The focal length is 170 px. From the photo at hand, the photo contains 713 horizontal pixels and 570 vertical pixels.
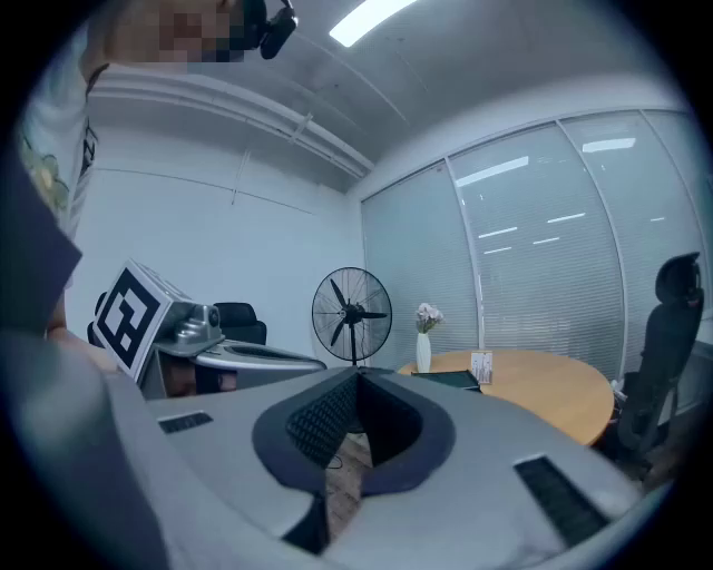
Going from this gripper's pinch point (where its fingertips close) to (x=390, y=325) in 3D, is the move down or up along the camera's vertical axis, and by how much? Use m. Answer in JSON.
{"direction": "down", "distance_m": 0.270}

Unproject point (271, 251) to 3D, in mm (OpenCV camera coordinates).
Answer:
(-814, -303, 1509)

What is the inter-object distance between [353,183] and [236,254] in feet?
5.877

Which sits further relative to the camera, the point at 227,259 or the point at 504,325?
the point at 227,259

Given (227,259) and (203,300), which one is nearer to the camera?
(203,300)

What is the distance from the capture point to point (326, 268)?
74.78 inches

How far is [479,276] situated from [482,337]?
458 mm

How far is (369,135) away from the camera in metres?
1.947

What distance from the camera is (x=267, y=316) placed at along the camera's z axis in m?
1.411

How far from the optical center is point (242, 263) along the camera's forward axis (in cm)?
132.0

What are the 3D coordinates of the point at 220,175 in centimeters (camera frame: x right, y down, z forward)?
(-132.3, -104.7, 120.6)

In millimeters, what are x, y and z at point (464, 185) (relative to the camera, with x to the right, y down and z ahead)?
(930, -832, 1174)

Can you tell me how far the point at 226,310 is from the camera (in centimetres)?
111.6

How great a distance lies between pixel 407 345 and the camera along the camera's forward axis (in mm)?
1485

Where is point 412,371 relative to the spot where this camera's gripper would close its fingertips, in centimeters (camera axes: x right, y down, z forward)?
(31.4, 42.6, 70.8)

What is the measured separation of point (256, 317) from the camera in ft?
4.408

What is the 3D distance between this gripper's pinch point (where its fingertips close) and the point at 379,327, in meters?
1.298

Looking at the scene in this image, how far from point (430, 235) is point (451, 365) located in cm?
107.2

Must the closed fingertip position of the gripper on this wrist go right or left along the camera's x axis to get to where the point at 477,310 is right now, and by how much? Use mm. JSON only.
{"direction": "right", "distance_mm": 920}

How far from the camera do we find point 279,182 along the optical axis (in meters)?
1.632

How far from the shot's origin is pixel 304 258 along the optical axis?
5.686 ft

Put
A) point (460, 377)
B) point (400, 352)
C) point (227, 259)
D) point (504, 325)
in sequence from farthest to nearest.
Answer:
point (400, 352), point (227, 259), point (504, 325), point (460, 377)

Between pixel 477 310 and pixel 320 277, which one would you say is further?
pixel 320 277

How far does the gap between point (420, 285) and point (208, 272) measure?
1825 millimetres

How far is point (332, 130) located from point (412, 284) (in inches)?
92.17

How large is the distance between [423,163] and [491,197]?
78.0cm

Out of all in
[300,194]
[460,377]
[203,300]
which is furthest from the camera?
[300,194]
